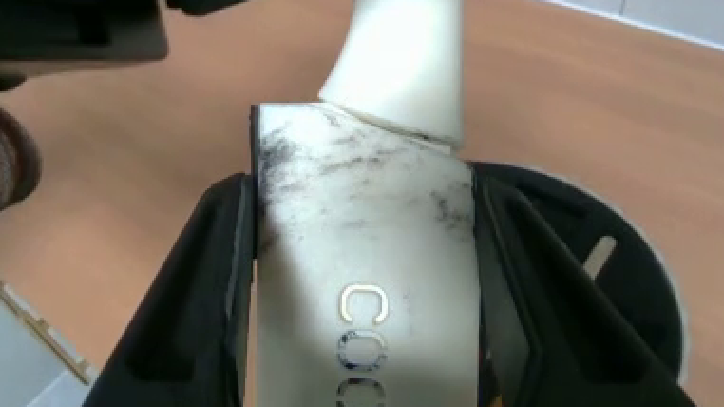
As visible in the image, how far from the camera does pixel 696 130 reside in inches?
22.02

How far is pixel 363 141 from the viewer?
0.127 meters

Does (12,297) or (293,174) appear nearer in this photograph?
(293,174)

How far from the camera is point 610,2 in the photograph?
25.50 inches

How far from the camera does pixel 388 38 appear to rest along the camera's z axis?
12.7 cm

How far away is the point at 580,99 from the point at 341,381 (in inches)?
21.19

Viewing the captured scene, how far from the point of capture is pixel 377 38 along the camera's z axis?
12.8cm

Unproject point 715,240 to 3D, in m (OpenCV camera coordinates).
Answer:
(0.264, 0.028, 0.484)

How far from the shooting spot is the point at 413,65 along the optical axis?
0.418 ft

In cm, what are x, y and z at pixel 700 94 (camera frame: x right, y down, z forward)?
(30.8, -10.0, 59.0)

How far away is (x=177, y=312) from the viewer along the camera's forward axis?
9.6 centimetres

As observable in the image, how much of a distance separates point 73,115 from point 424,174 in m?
0.648

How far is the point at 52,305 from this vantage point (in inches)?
19.71

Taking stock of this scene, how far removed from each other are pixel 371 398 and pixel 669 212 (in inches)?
17.78

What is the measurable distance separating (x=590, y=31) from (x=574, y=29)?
0.050 ft

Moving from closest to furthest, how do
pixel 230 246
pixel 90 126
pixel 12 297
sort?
pixel 230 246 < pixel 12 297 < pixel 90 126

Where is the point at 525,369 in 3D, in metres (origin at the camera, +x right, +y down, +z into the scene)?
(0.024, 0.024, 0.092)

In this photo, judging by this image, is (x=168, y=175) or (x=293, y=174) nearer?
(x=293, y=174)

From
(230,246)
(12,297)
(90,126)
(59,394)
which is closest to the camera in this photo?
(230,246)

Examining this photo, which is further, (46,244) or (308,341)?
(46,244)

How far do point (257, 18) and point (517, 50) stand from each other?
0.315 metres

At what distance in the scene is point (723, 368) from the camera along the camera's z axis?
41.9 centimetres

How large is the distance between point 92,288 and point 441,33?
18.24 inches
